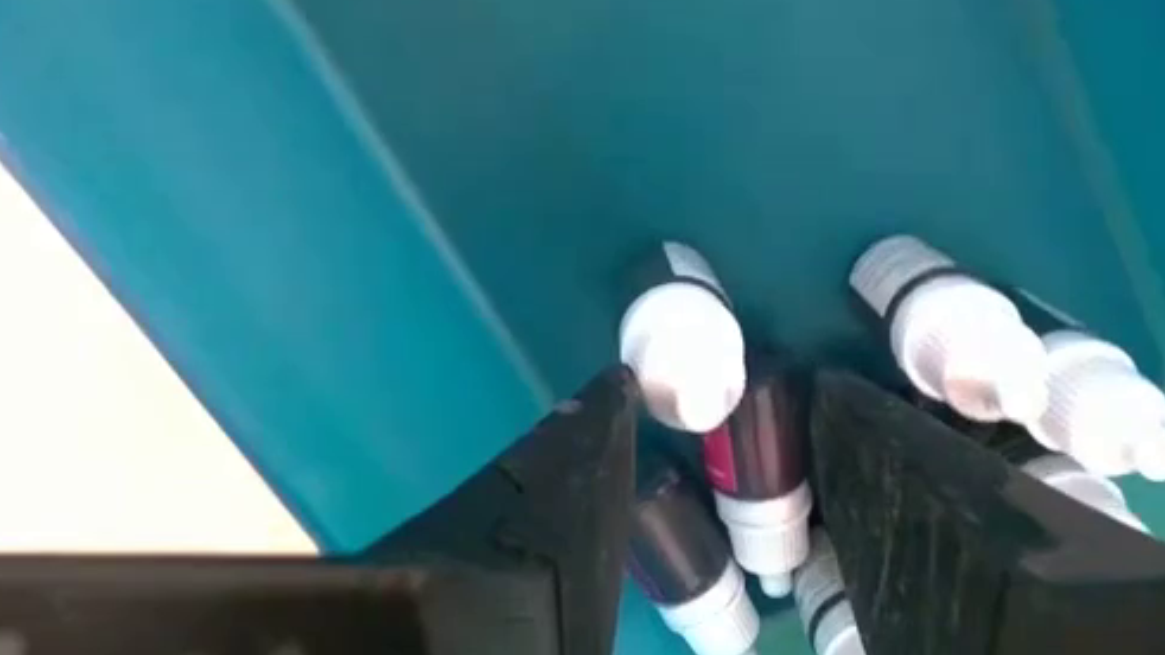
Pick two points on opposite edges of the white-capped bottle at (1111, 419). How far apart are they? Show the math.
Actual size ≈ 1.7 cm
Edge pixels: (1103, 472), (1122, 353)
Size in pixels = √((1122 - 1103)² + (472 - 353)²) = 121 px
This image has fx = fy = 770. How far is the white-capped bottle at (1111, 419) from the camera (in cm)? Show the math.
Depth = focal length · actual size / size in pixels = 770 · 1.7 / 121 = 10.8 cm
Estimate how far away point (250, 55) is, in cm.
11.1
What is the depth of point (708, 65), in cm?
12.6
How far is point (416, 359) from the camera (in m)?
0.118
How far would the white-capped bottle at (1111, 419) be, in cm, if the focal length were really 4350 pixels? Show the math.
Depth = focal length · actual size / size in pixels = 4350 · 1.7 / 121 = 61.1 cm
